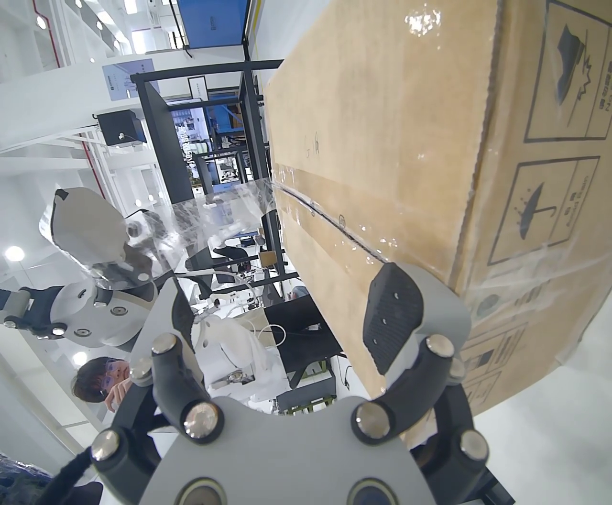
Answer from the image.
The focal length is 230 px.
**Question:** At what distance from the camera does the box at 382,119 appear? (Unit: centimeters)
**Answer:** about 8.9 cm

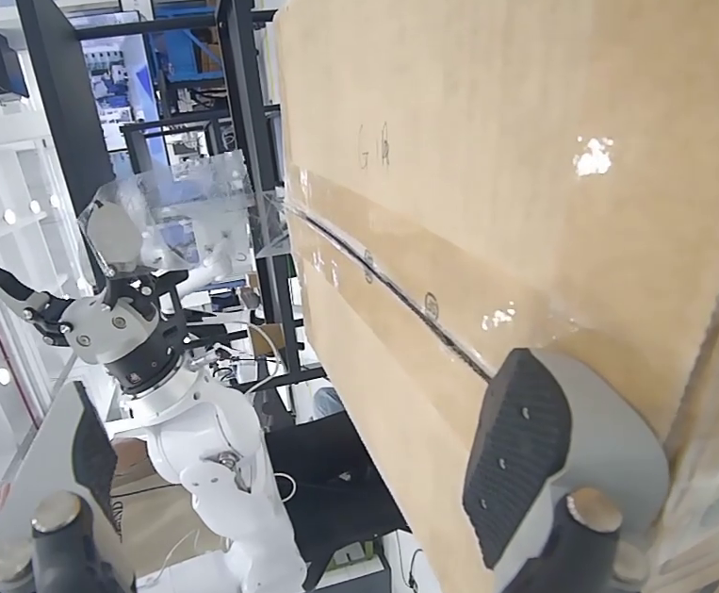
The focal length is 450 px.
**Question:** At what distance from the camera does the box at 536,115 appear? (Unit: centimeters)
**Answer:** about 9.1 cm

